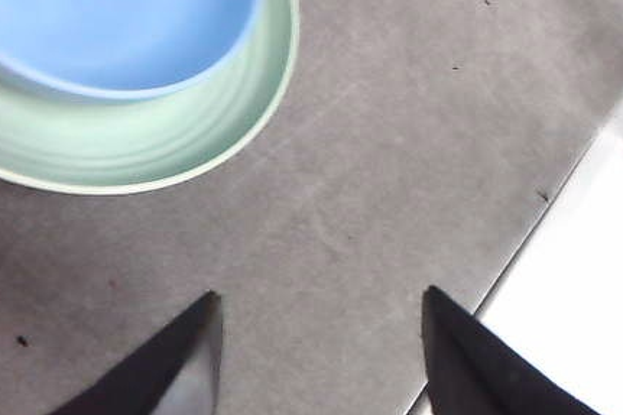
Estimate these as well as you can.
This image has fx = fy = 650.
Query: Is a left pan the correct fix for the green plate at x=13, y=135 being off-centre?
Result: Yes.
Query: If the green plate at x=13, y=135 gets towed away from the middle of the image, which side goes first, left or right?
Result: Left.
